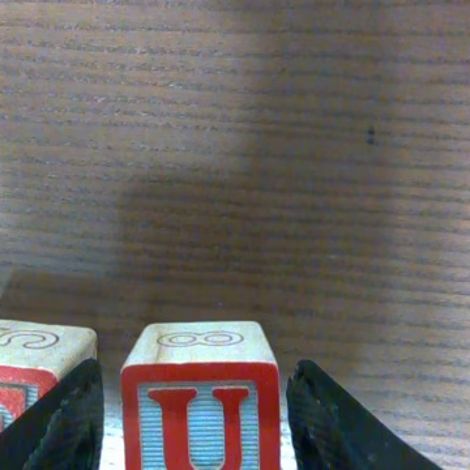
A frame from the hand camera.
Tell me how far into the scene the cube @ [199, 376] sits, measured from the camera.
roughly 7.9 cm

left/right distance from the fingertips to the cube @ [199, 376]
right: 0.2 cm

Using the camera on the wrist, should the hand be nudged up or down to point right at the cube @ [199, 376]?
up

